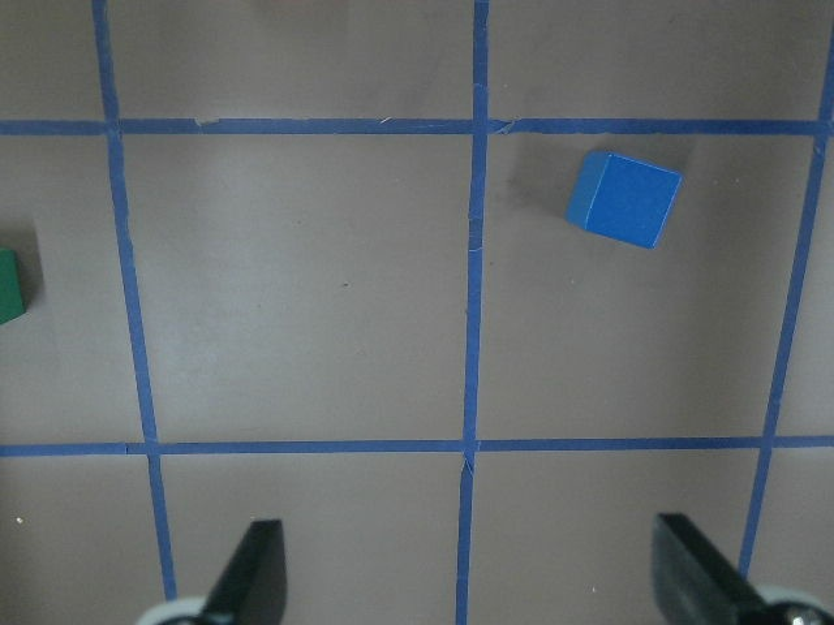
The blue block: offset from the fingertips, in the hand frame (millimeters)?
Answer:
right: 112 mm, up: 105 mm, forward: 225 mm
